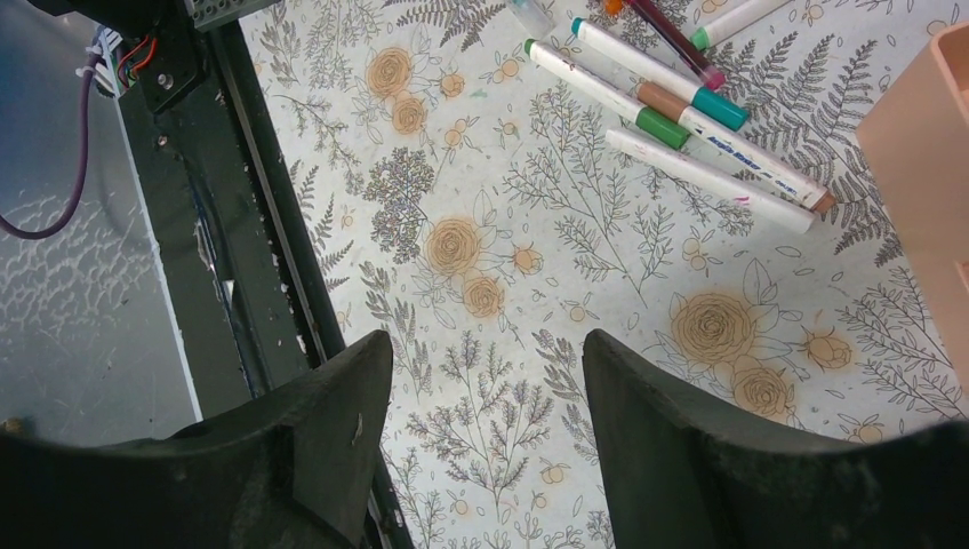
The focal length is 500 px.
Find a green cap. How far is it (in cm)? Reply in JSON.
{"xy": [654, 122], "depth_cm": 29.0}
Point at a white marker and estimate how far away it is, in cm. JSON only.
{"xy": [674, 162], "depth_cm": 28.2}
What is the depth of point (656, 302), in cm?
29.0
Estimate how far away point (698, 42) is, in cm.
28.6
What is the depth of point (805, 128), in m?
0.27
